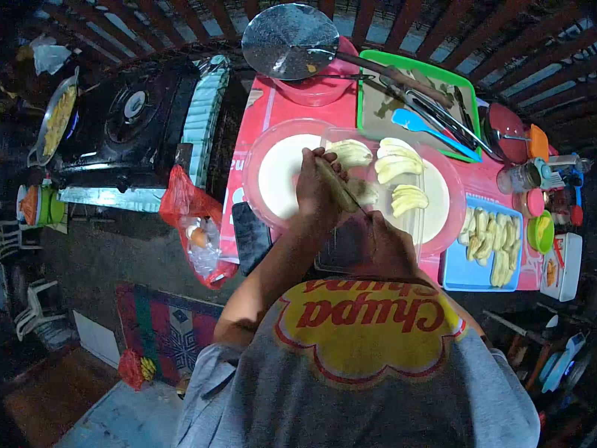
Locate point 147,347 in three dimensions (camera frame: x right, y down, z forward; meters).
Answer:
(-1.279, 1.006, 1.390)

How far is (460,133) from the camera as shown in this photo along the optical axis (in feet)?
1.498

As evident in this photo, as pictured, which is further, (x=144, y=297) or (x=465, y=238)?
(x=144, y=297)

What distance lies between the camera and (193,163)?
54.3cm

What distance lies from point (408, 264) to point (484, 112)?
559 millimetres

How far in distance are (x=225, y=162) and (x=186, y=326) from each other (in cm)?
119.6

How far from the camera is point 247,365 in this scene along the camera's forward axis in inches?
6.83

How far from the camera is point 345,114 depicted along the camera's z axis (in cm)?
52.2

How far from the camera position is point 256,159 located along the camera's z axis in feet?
1.503

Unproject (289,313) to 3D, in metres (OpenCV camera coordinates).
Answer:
(-0.010, 0.093, 0.226)

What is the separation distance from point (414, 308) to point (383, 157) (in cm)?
29.6

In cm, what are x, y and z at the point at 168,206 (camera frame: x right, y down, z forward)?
(-34.5, -5.0, 53.6)

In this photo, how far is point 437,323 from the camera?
191 mm

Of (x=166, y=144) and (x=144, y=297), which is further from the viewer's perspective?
(x=144, y=297)

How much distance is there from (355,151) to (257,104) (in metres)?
0.293

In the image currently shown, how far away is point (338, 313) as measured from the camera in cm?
21.5

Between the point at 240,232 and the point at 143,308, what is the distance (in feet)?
4.799

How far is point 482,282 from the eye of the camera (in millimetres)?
469

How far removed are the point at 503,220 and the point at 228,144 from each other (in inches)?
34.98

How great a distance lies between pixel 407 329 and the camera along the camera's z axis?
18.9 cm
